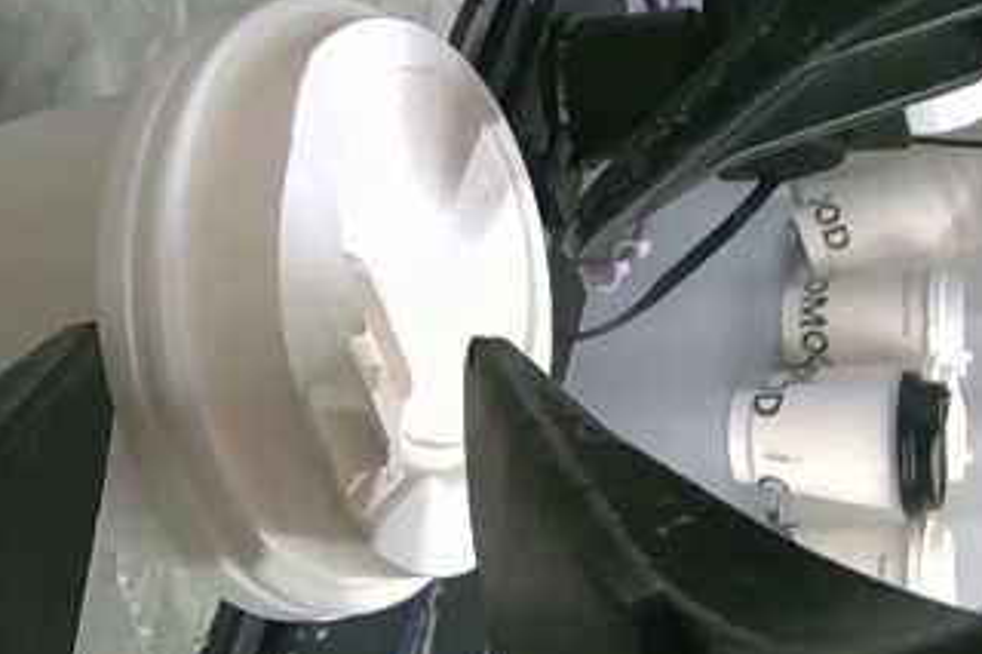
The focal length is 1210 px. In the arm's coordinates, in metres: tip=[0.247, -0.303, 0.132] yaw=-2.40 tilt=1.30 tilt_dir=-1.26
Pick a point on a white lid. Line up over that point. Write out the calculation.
White lid: at (320, 222)
Spot straight below the gripper: (285, 359)
Offset right in the image ≈ -0.001 m
Offset up in the image ≈ 0.016 m
Image right, in the arm's axes = (cos(yaw), sin(yaw)) = (cos(-2.40), sin(-2.40)) = (-0.737, -0.675)
Image up, in the arm's axes = (-sin(yaw), cos(yaw)) = (0.675, -0.737)
Move = offset right * image right + offset up * image up = -0.001 * (-0.737, -0.675) + 0.016 * (0.675, -0.737) = (0.012, -0.011) m
New position = tip + move = (0.247, -0.303) + (0.012, -0.011) = (0.259, -0.314) m
Distance to move = sqrt(0.012^2 + (-0.011)^2) = 0.016 m
Lined up before moving (within 0.02 m)? 0.016 < 0.02, so yes
